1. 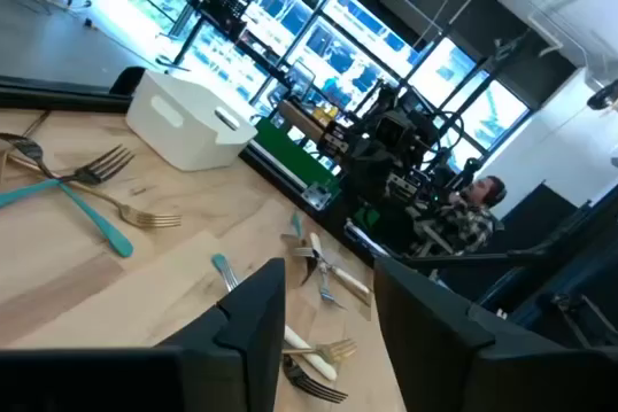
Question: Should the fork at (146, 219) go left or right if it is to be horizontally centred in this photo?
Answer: Right

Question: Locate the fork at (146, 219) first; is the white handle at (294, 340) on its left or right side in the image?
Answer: Right

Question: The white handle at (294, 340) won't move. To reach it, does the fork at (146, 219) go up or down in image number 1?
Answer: Down

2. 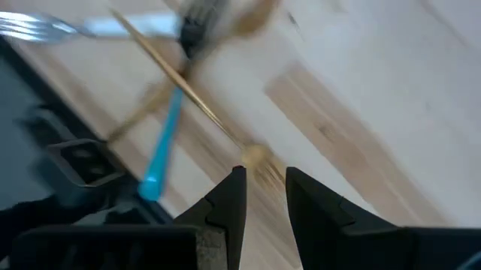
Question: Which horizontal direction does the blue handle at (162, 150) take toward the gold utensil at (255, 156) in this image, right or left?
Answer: Right

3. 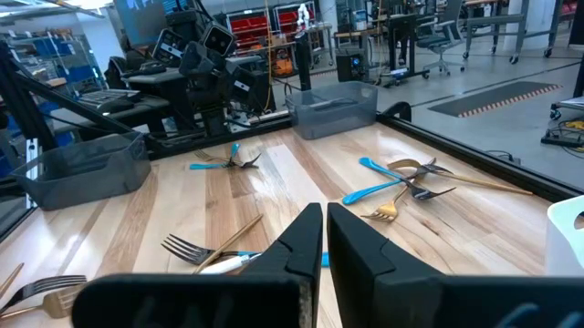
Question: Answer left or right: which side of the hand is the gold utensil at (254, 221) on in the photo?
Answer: Left

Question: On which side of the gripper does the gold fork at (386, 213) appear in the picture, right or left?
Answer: Right

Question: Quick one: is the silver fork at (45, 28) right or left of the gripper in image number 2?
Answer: Left

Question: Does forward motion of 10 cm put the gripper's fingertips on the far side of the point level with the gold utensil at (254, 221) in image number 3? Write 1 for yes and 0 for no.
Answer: 0

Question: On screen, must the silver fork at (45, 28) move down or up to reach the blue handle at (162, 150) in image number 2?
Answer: Down

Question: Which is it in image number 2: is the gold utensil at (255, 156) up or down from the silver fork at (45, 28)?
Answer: Down

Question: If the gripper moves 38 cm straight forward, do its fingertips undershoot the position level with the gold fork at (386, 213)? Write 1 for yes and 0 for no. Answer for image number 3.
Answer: 0

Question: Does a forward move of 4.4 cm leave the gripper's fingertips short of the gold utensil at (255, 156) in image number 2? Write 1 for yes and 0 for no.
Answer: 1

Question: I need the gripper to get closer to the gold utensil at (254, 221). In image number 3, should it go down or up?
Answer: Down

